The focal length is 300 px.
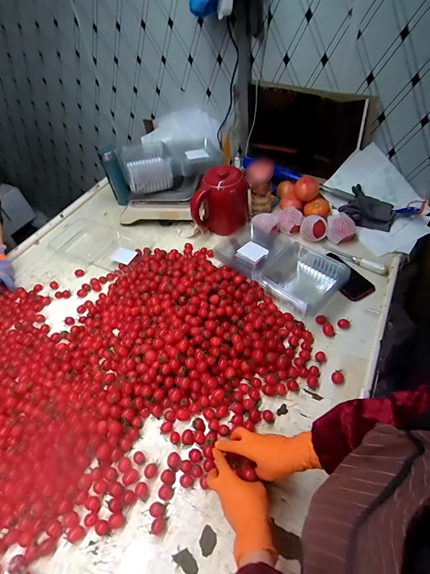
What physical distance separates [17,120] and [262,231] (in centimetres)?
169.9

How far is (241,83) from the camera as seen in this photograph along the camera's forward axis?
3.382 ft

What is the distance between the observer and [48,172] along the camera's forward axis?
1944 mm

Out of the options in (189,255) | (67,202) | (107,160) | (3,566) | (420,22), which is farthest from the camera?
(67,202)

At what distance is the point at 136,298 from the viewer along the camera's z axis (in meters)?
0.841

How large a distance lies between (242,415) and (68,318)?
545 mm

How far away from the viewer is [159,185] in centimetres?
105.4

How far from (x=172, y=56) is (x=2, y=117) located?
51.43 inches

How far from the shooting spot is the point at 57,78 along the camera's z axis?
1.424 meters

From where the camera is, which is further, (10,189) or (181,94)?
(10,189)

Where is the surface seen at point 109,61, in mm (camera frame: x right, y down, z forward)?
(-434, -925, 1247)

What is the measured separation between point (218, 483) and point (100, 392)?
1.112 ft

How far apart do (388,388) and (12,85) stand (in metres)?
2.300

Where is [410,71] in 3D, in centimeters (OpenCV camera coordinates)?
(56.9, -62.8, 88.5)

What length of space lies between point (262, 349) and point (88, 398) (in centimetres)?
41.3

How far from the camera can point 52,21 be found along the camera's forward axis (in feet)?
4.088

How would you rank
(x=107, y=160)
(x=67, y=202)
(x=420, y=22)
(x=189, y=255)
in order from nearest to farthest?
(x=420, y=22)
(x=189, y=255)
(x=107, y=160)
(x=67, y=202)

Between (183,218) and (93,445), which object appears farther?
(183,218)

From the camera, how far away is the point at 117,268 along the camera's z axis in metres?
0.979

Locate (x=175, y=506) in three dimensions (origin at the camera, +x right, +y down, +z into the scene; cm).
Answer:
(-7.4, 40.4, 55.9)

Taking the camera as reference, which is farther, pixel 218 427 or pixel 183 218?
pixel 183 218

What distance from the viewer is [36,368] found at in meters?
0.757

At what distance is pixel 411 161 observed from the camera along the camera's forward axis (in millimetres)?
903
